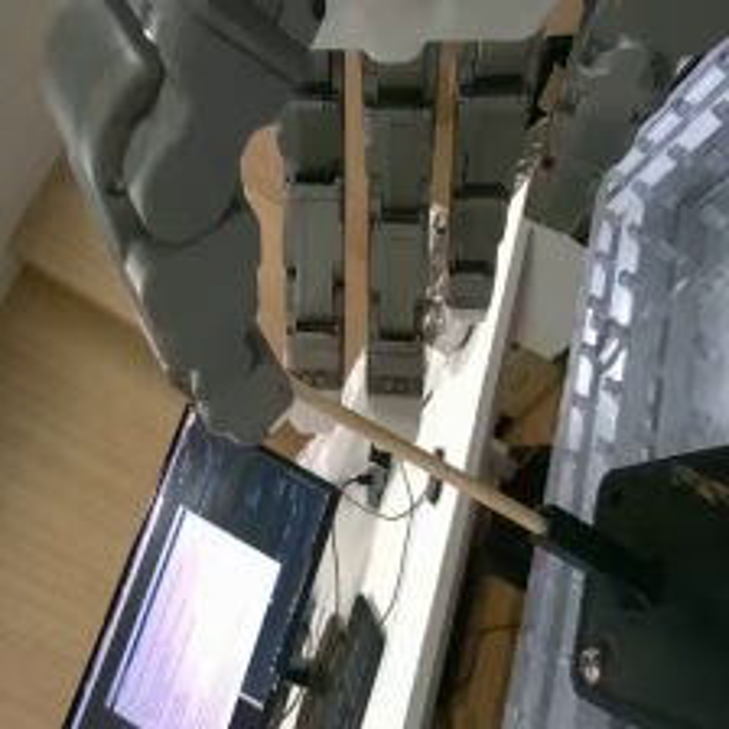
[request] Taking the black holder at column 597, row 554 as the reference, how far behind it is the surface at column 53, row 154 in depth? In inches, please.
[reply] 86
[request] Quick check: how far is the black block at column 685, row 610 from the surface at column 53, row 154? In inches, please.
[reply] 117
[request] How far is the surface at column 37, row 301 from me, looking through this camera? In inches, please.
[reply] 94
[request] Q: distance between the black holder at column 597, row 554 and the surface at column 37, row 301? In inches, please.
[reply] 115
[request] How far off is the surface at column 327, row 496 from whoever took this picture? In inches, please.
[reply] 33
